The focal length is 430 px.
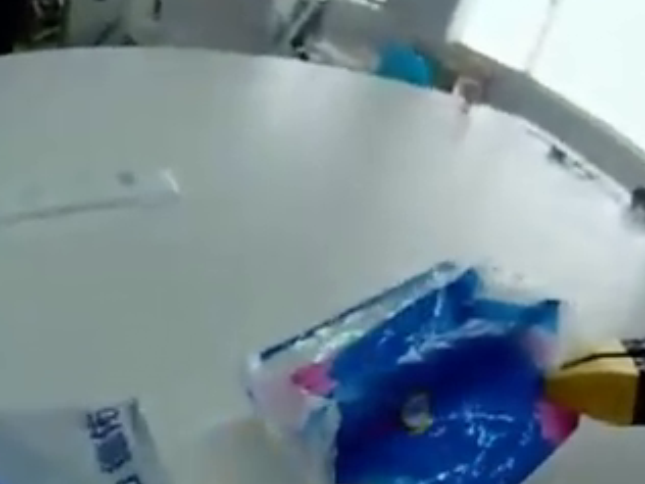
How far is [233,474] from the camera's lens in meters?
0.17

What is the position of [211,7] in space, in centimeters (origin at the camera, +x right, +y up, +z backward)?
(-36.7, 81.7, -129.5)

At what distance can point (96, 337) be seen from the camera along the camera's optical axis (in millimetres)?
202

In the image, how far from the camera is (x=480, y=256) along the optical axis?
41.0 cm

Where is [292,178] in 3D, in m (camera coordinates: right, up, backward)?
(-0.028, 0.062, -0.421)

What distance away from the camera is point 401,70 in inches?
69.17

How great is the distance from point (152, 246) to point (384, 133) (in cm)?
45.8

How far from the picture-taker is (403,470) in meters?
0.13

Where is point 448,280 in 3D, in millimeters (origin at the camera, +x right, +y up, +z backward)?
(61, -18, -202)

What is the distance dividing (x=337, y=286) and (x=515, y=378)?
0.493 feet

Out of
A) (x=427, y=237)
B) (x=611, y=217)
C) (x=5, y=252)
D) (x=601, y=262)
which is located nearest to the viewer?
(x=5, y=252)

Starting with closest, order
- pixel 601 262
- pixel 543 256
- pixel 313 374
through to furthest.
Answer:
pixel 313 374
pixel 543 256
pixel 601 262

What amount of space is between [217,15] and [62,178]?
4.118 feet

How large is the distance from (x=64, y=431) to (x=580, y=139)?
2310mm

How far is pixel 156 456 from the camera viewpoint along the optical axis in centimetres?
14.2

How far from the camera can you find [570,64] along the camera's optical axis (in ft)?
6.09

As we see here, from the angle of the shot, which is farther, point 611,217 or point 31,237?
point 611,217

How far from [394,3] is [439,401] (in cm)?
303.7

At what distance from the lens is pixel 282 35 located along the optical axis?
5.236 ft

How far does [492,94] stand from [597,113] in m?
0.60

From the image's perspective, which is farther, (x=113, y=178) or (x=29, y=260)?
(x=113, y=178)

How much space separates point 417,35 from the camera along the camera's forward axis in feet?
8.34
